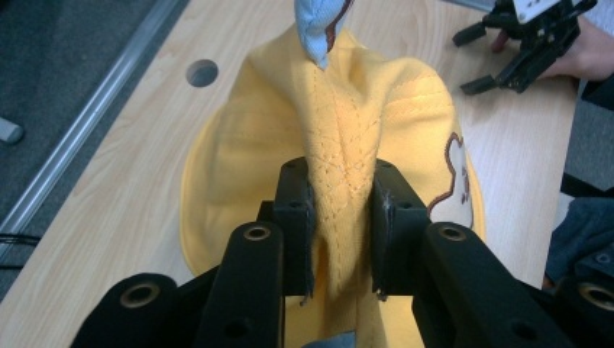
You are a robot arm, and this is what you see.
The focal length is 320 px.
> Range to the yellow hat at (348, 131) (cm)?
About 9.3 cm
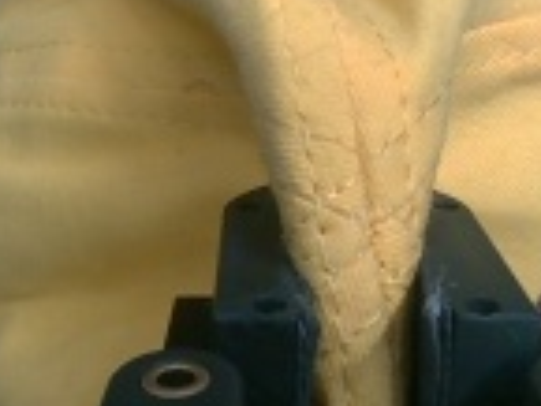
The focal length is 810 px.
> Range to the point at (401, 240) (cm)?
About 9.1 cm
